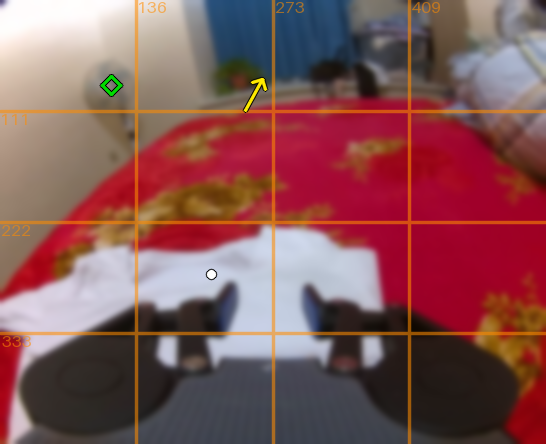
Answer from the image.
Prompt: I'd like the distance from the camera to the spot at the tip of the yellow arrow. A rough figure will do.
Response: 80 inches

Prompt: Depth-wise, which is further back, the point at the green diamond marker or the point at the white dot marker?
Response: The point at the green diamond marker

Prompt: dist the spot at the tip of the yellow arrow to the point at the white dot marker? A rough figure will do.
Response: 87 inches

